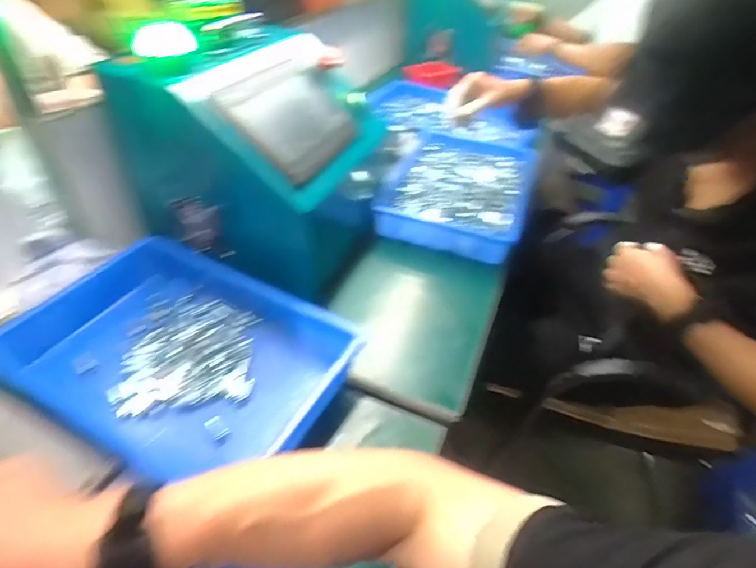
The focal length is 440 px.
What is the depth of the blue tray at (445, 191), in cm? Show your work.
Edges: (377, 193), (522, 228)
Physical size ~ 30.1 cm
Apparent size = sqrt((522 - 377)**2 + (228 - 193)**2) = 149 px
Distance = focal length * physical size / apparent size = 440 * 30.1 / 149 = 88.9 cm
